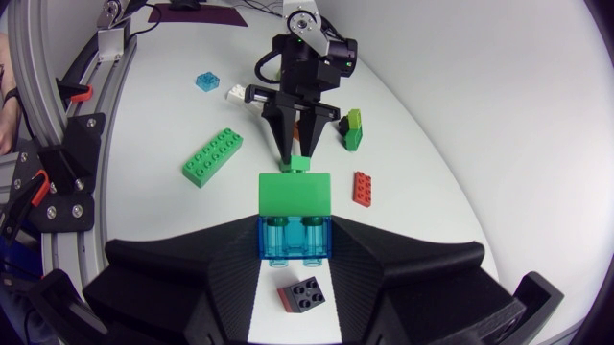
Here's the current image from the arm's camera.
For this image, determine the depth of the spot at <324, 43>. A rough figure will do.

12 in

For this image, determine the depth of the spot at <200, 127>. A rough figure will do.

12 in

For this image, determine the depth of the spot at <419, 184>. A rough figure will do.

19 in

For this image, determine the depth of the spot at <271, 70>. A rough figure will do.

20 in

For this image, determine the depth of the spot at <434, 177>. A rough figure will do.

21 in

For this image, determine the depth of the spot at <291, 19>. A rough figure will do.

12 in

